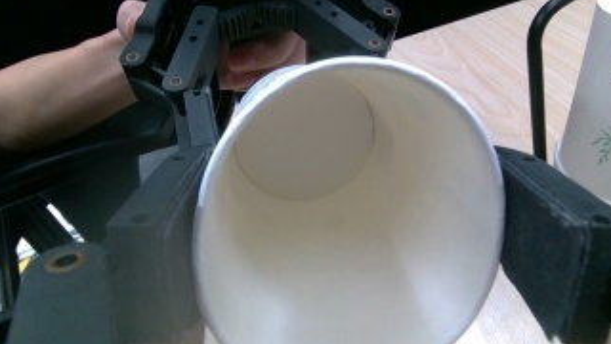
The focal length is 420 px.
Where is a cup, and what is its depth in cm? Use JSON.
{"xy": [348, 222], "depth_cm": 13.8}
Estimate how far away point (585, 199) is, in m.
0.07
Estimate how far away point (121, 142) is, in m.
0.37
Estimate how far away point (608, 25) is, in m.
0.15
